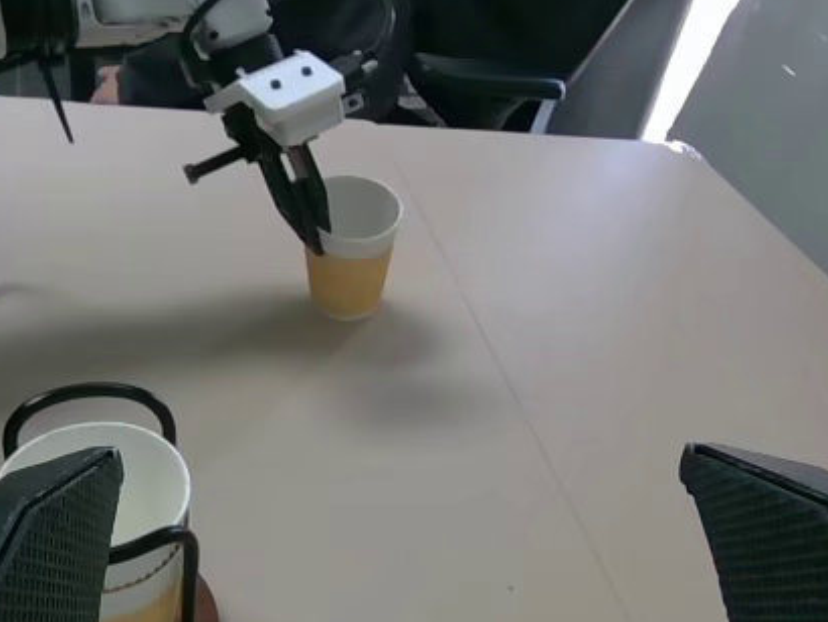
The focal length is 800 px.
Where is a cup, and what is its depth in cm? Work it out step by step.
Location: (344, 277)
Opposite edges: (334, 319), (368, 177)
Apparent size = √((368 - 334)² + (319 - 177)²) = 146 px
True size ≈ 10.6 cm
Depth = focal length · true size / apparent size = 800 · 10.6 / 146 = 58.1 cm
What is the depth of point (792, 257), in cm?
80.0
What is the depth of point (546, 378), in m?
0.575
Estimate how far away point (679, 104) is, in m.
1.346
